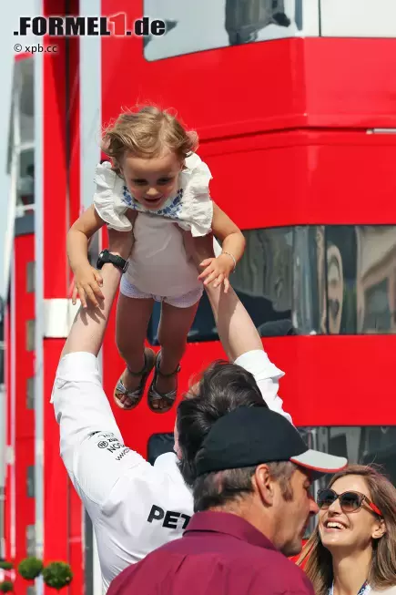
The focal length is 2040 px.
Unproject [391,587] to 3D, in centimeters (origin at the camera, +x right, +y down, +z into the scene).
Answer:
(87, 130, 918)

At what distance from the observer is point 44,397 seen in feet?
114

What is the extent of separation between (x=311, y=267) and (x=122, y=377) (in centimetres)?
765

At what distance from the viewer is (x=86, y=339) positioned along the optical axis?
7.32 m

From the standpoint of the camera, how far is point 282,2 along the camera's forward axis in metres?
20.6

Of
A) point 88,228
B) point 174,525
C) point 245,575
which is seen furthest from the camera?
point 88,228

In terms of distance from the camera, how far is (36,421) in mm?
38152

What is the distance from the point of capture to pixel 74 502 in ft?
117

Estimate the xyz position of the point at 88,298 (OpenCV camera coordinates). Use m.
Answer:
(-0.43, 0.00, 8.12)

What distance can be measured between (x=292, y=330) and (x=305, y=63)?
8.91ft

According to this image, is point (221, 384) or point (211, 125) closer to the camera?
point (221, 384)

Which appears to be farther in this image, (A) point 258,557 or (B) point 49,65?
(B) point 49,65

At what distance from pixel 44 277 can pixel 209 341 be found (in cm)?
1269

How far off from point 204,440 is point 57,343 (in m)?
26.6

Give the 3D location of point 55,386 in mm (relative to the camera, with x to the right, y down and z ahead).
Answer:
(-476, 297, 6795)

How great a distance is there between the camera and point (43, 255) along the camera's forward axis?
108 ft

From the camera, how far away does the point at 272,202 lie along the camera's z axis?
20185mm

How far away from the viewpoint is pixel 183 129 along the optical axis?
8.58 metres

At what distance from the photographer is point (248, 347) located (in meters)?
7.92

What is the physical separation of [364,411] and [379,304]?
1178 millimetres

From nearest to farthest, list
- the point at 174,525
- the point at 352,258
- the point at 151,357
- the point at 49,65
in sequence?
the point at 174,525
the point at 151,357
the point at 352,258
the point at 49,65

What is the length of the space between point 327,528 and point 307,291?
10196mm
